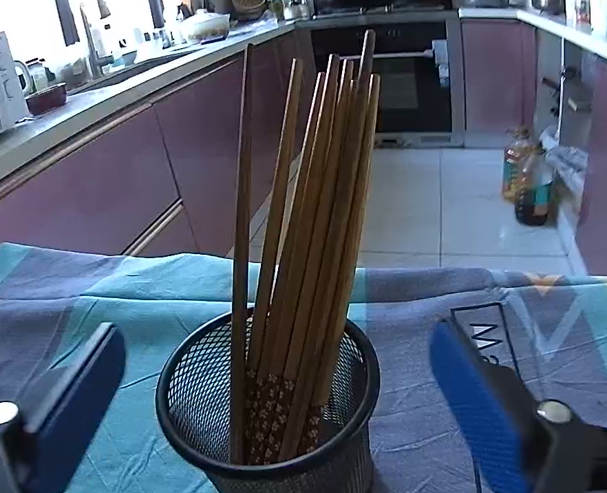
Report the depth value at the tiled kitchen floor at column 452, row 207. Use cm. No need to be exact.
175 cm or so.

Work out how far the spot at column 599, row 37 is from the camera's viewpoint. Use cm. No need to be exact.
The camera is 89 cm from the spot at column 599, row 37.

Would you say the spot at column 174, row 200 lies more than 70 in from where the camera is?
No.

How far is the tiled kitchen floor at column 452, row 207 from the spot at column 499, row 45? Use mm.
Best guess: 950 mm.

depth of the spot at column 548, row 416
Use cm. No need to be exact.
About 7 cm.

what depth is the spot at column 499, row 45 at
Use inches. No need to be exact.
The camera is 73 in from the spot at column 499, row 45.

